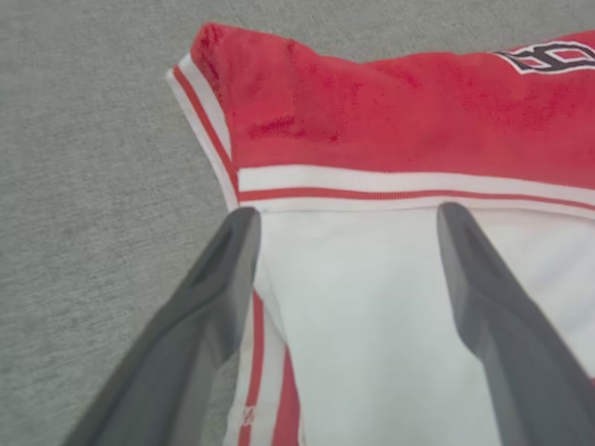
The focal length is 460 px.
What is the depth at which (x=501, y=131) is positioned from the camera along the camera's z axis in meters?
0.196

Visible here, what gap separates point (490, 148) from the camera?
0.194 metres

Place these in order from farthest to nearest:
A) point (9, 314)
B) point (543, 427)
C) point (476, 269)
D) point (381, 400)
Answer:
point (9, 314)
point (381, 400)
point (476, 269)
point (543, 427)

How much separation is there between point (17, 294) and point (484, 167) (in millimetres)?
187

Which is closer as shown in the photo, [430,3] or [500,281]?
[500,281]

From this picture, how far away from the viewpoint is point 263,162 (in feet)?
0.609

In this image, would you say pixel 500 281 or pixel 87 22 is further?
pixel 87 22

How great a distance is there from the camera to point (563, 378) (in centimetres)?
6.1

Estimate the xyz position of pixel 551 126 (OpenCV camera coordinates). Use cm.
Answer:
(11.9, -4.5, 19.7)

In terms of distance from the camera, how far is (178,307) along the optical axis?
81 mm

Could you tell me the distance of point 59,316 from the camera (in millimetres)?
177

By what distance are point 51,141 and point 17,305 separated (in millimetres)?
69

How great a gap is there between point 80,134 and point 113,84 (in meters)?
0.029

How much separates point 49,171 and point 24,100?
0.138 feet

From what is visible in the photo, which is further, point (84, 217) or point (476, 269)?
point (84, 217)

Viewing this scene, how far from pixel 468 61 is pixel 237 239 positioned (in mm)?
164

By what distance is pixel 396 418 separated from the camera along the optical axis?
0.151 m

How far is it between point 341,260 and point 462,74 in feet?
0.347

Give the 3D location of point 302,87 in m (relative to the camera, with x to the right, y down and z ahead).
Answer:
(0.002, -0.056, 0.187)

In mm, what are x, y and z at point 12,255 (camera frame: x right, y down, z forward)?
(-103, 11, 185)

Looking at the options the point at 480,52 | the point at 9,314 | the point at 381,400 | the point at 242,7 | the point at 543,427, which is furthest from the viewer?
the point at 242,7

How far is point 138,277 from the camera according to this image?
0.598 ft

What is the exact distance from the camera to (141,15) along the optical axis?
239 mm
